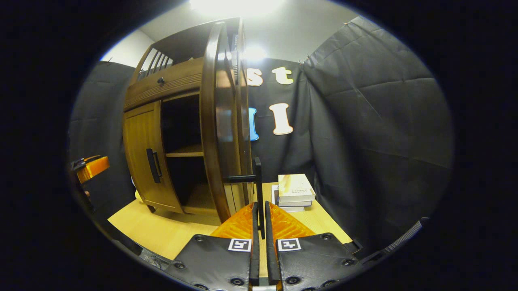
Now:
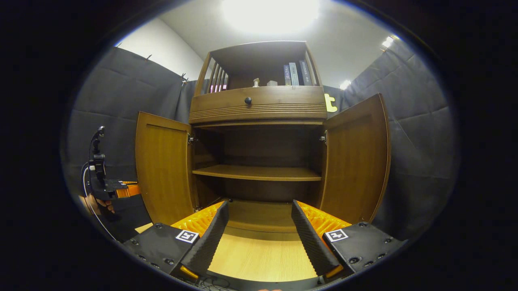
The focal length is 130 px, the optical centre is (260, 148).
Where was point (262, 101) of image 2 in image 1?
[172, 78]
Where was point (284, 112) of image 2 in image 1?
[188, 84]
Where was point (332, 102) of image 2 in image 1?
[288, 75]
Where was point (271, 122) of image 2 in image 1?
[177, 96]
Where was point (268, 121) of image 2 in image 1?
[175, 95]
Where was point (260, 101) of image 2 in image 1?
[171, 78]
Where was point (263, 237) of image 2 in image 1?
[201, 220]
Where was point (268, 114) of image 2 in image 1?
[175, 89]
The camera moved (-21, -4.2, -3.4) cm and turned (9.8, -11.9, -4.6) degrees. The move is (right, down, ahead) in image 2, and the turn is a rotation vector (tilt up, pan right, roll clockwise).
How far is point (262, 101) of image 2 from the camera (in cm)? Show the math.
Match in image 1: (172, 78)
Lens distortion: too large to triangulate
Estimated depth ≈ 43.0 cm
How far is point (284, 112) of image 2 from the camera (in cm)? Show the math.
Match in image 1: (188, 84)
Lens distortion: too large to triangulate
Estimated depth ≈ 41.2 cm
